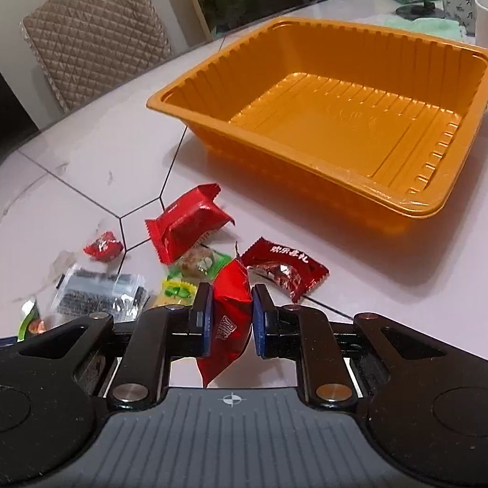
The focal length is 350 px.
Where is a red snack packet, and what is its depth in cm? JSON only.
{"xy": [194, 215], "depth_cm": 25.1}
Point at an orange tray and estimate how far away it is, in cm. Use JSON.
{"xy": [344, 113], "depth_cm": 32.5}
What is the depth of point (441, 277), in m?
0.19
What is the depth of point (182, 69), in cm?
52.8
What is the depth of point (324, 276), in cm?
22.2
